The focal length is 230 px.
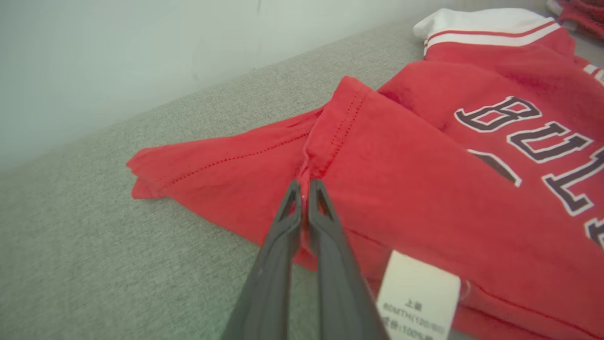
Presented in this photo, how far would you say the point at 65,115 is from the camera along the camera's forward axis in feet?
0.93

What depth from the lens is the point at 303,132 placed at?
15.8cm

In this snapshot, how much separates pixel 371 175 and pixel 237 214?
0.08 meters

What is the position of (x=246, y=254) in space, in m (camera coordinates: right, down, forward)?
(-0.031, 0.040, 0.124)

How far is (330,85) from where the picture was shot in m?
0.21

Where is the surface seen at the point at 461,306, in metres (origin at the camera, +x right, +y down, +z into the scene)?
(0.073, 0.058, 0.103)

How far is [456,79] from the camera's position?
17.1 centimetres

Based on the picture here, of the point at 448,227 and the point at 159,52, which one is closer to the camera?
the point at 448,227

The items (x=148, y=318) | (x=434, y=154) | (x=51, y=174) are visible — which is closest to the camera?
(x=148, y=318)

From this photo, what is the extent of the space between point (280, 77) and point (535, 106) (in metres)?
0.22

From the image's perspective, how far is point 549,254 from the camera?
0.11m

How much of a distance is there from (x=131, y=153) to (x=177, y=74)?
0.702ft

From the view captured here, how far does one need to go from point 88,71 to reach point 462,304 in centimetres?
42.0

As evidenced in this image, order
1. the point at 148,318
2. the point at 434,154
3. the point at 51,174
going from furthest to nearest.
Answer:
the point at 51,174
the point at 434,154
the point at 148,318

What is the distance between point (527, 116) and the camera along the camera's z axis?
6.56 inches

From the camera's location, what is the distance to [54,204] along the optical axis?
0.14 meters

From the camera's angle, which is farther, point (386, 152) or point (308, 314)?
point (386, 152)

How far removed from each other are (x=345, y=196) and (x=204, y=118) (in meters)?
0.14

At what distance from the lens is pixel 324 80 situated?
0.22 m

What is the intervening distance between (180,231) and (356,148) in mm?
113

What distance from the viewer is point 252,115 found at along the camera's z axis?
0.615ft

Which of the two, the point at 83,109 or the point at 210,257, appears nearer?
the point at 210,257

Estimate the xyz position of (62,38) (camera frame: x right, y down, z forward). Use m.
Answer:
(-0.265, -0.157, 0.233)
